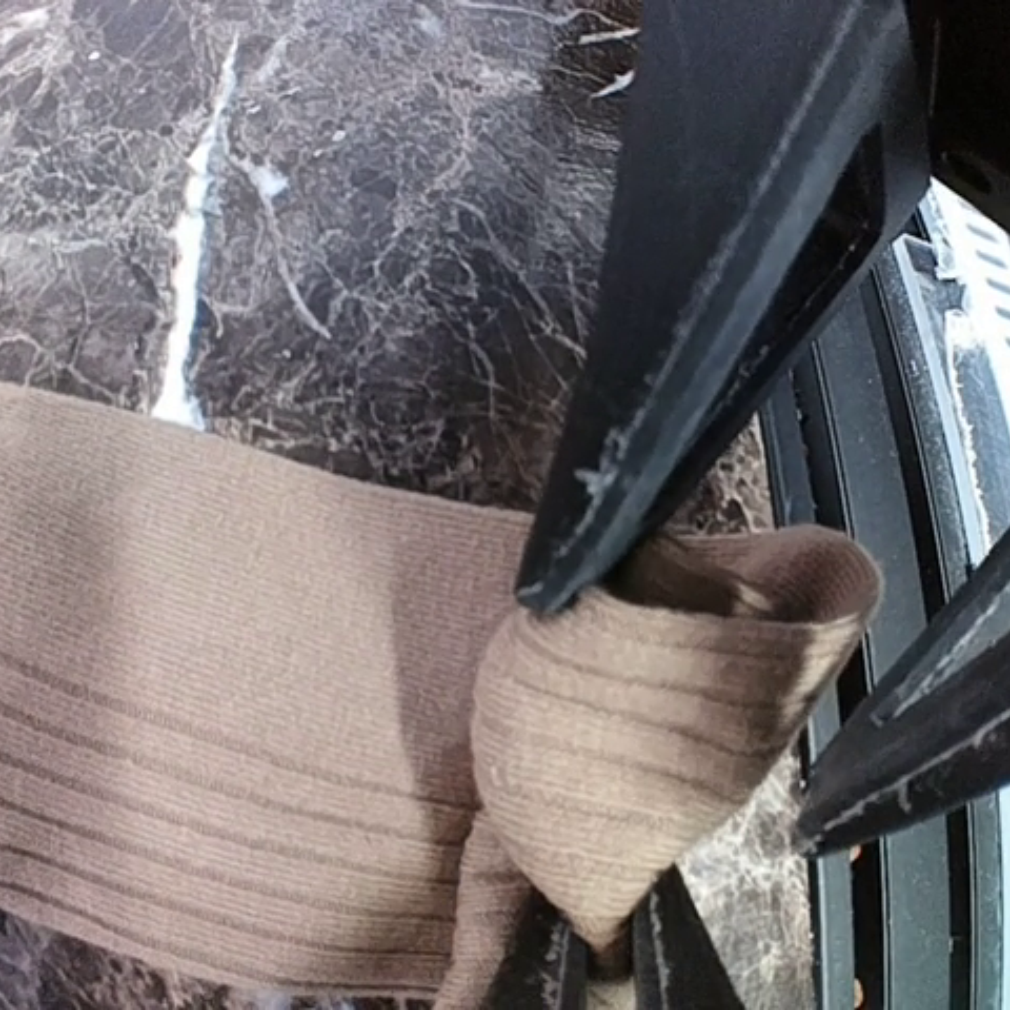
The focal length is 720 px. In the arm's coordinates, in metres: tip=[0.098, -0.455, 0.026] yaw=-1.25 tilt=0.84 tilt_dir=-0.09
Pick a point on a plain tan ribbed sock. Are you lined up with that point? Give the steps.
Plain tan ribbed sock: pixel (215, 647)
Where the gripper would land if it went straight down: (580, 879)
Gap right in the picture ≈ -0.055 m
Gap up in the picture ≈ 0.033 m
Picture right, in the arm's axes = (cos(yaw), sin(yaw)) = (cos(-1.25), sin(-1.25)) = (0.315, -0.949)
Picture up, in the arm's axes = (-sin(yaw), cos(yaw)) = (0.949, 0.315)
Move = gap right · picture right + gap up · picture up = -0.055 · (0.315, -0.949) + 0.033 · (0.949, 0.315) = (0.014, 0.063) m
Goal = tip + move = (0.098, -0.455) + (0.014, 0.063) = (0.112, -0.392) m
Length of the move = √(0.014² + 0.063²) = 0.065 m
Lined up (within 0.02 m)? 0.065 ≥ 0.02, so no
